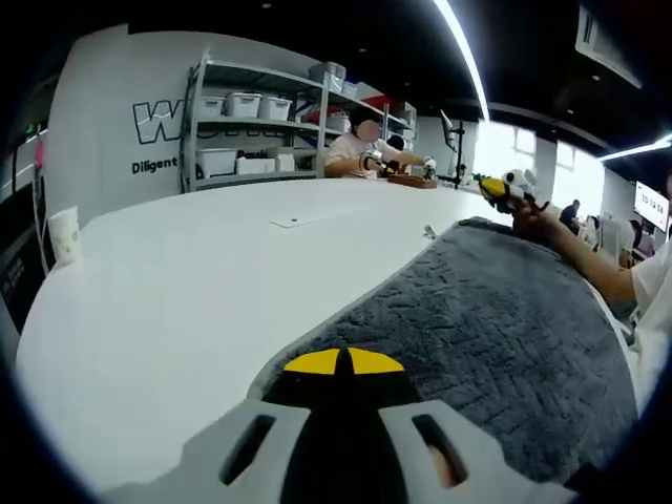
[request] What's the camera's distance to the towel at pixel <495, 326> in centimetres? Reply in plain English.
[reply] Roughly 14.1cm from the viewpoint.
[request] What distance separates the spot at <455, 85> from the camera in centimetres? Reply in plain English.
[reply] 318.6cm or so.
[request] Estimate how far from the lens the spot at <257, 235> is. (Unit: centimetres) Reply in plain English.
[reply] Its depth is about 30.4cm.
[request] What's the distance to the spot at <323, 271> from the camera position in centimetres? Reply in plain English.
[reply] It's 22.5cm away.
[request] Is the spot at <223, 251> out past 40cm from the camera?
[reply] nope
[request] Camera-to-spot at <478, 122> range in centimetres? Reply in plain English.
[reply] Looks like 447.5cm.
[request] Is it the case that the spot at <475, 276> is closer to the camera than the spot at <192, 213>?
[reply] yep
[request] Distance, the towel at pixel <495, 326> to the spot at <192, 213> in centimetres? Reply in plain English.
[reply] ~54.6cm
